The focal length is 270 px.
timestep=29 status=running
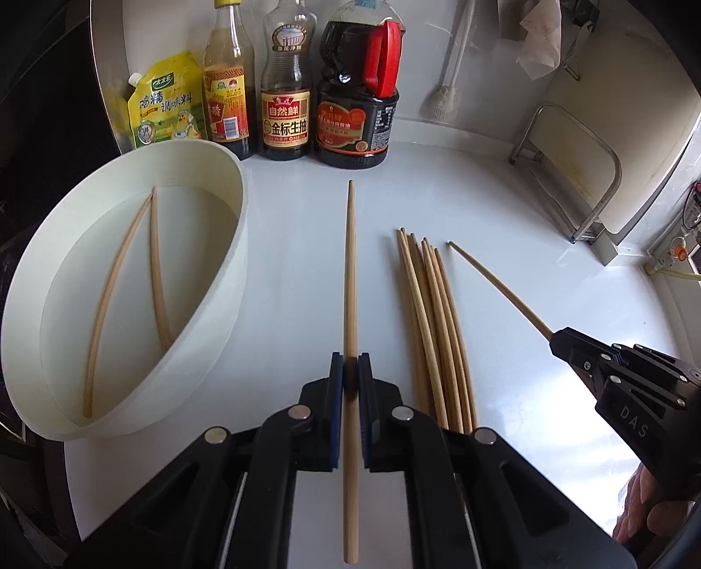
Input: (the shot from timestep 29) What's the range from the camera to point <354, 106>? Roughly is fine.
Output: Looks like 24 centimetres.
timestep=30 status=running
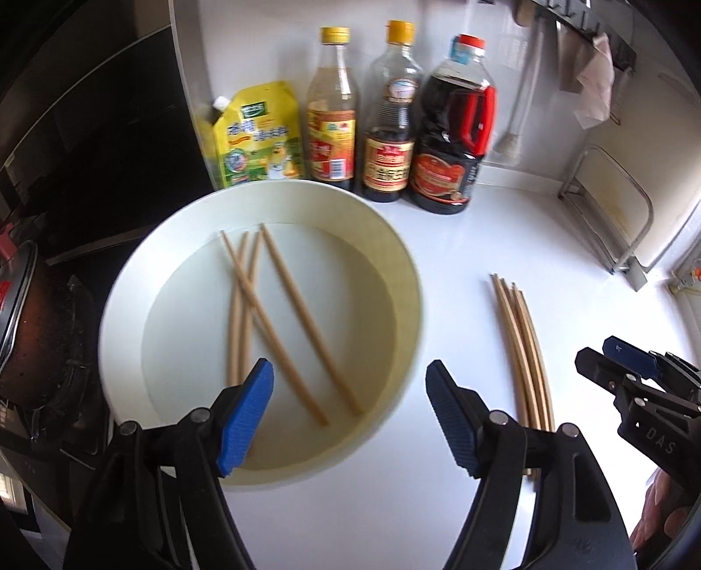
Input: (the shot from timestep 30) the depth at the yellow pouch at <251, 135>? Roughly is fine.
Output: About 32 centimetres.
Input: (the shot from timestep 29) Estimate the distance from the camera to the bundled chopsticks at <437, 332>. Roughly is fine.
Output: 21 centimetres.
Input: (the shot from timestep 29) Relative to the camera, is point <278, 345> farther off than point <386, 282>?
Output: nope
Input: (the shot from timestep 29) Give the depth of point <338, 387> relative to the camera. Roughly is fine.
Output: The camera is 9 centimetres from point <338, 387>.
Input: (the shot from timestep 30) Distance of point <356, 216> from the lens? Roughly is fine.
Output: It's 26 centimetres away.
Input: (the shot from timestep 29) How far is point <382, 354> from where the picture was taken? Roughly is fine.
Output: Point <382, 354> sits about 20 centimetres away.
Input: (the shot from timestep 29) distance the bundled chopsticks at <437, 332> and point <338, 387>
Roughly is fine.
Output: Best guess: 14 centimetres.
